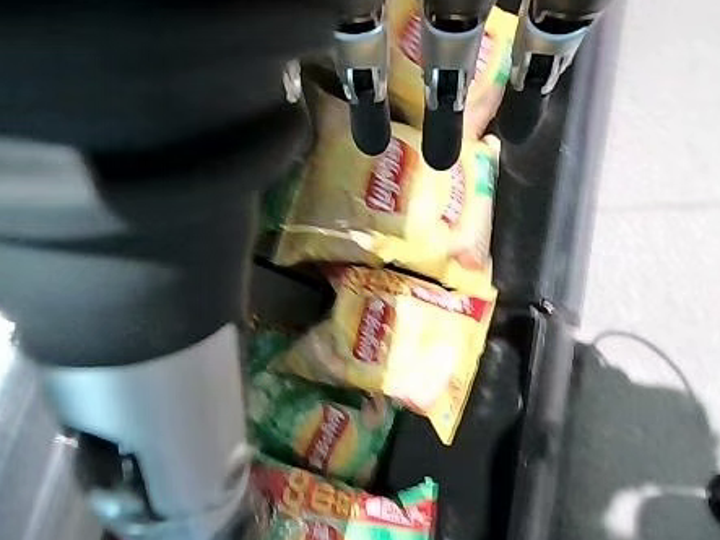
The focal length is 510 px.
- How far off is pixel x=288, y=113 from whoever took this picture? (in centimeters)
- Approximately 6.0 cm.
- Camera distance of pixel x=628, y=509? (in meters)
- Approximately 0.531 m.
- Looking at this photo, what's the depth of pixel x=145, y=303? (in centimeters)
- Approximately 6.5 cm.
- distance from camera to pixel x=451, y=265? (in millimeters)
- Approximately 454 mm.
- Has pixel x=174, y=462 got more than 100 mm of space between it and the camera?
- No.
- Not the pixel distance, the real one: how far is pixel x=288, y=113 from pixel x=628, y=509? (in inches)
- Approximately 24.2 in.
